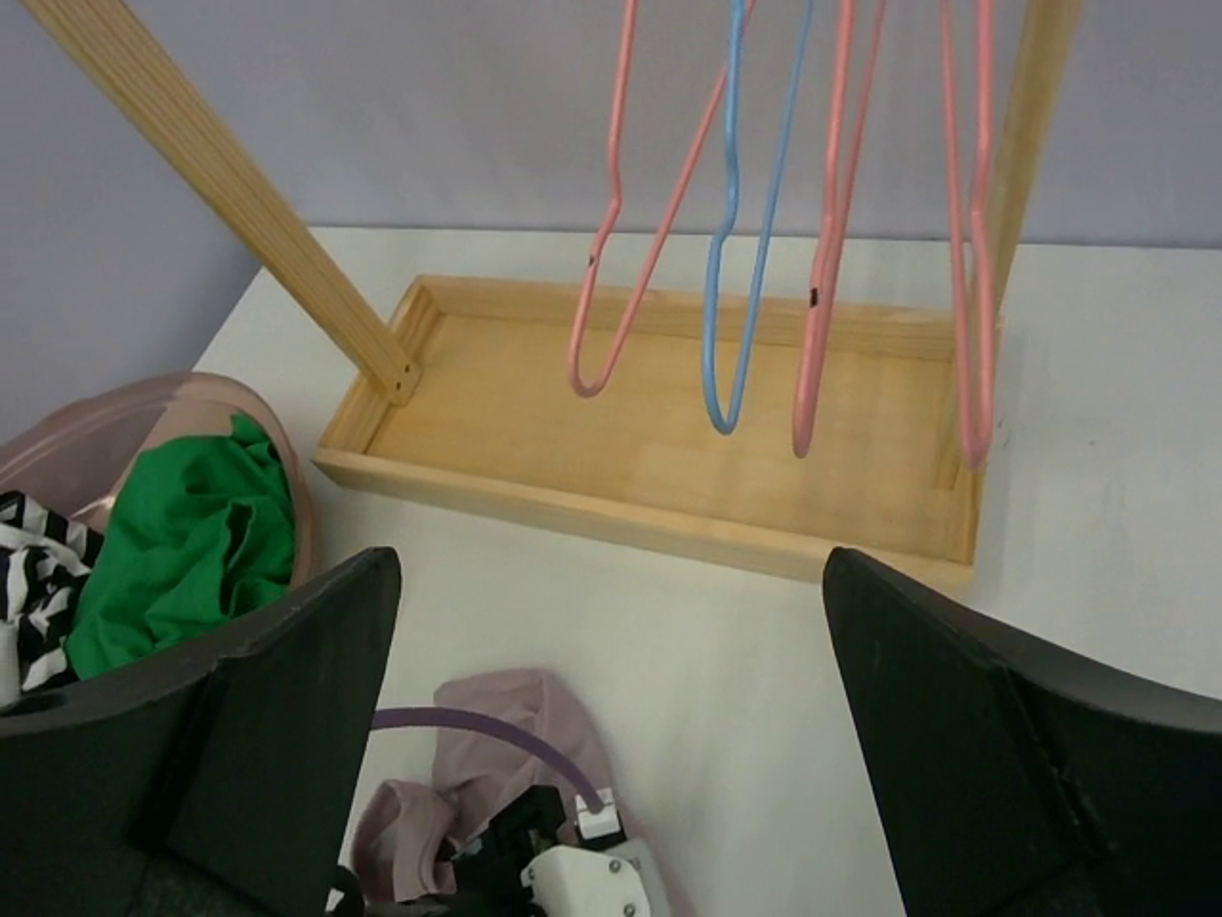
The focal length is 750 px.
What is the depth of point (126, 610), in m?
0.588
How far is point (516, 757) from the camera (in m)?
0.539
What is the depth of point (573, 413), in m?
0.708
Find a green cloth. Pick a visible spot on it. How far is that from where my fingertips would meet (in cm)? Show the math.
Where the fingertips would meet: pixel (609, 564), depth ≈ 14.9 cm
Green cloth: pixel (197, 553), depth ≈ 59.7 cm
Forward = object depth − fingertip depth = 59.7 − 14.9 = 44.8 cm
Right of the fingertips ≈ -33.7 cm
Down from the fingertips ≈ 5.0 cm
Total distance = √(forward² + right² + down²) = √(44.8² + (-33.7)² + 5.0²) = 56.3 cm
